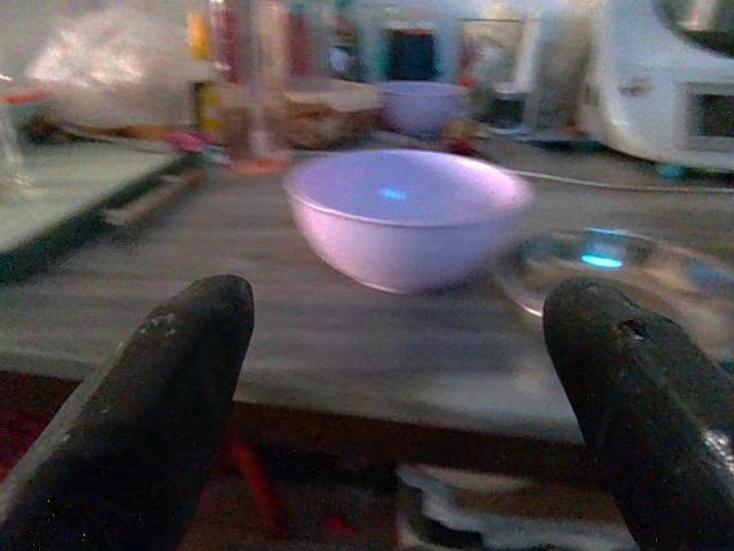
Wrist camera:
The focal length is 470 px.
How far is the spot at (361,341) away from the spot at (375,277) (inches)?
~1.5 inches

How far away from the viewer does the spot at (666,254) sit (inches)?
~11.0 inches

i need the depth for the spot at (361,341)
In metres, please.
~0.249 metres

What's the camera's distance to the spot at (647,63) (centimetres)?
~53.4 centimetres

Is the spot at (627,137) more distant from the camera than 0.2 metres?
yes

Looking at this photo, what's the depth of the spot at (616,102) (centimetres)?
~54.2 centimetres

